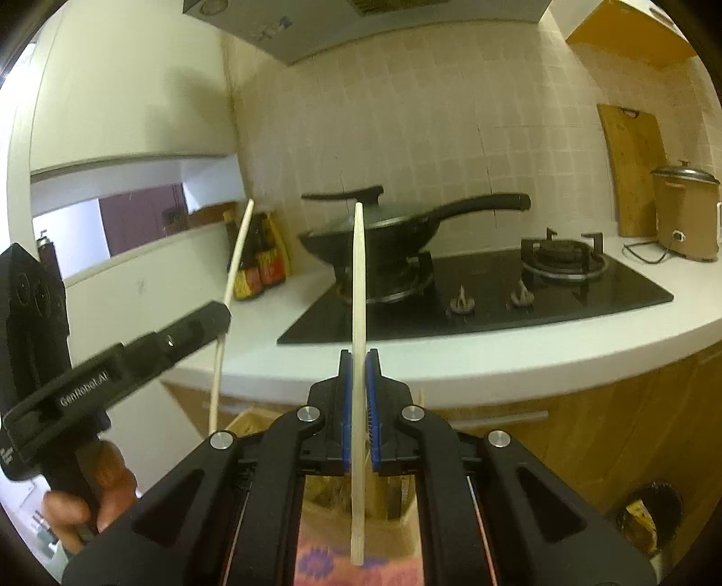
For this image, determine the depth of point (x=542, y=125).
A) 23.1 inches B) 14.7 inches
A)
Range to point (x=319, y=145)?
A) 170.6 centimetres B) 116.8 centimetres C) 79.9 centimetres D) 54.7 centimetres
C)
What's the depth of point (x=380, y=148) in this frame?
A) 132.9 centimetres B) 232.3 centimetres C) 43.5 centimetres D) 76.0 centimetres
D)
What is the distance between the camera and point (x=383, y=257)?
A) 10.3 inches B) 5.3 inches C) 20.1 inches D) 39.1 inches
C)
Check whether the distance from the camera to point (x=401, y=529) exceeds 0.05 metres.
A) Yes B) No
A)
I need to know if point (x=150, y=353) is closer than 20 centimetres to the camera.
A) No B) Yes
B)
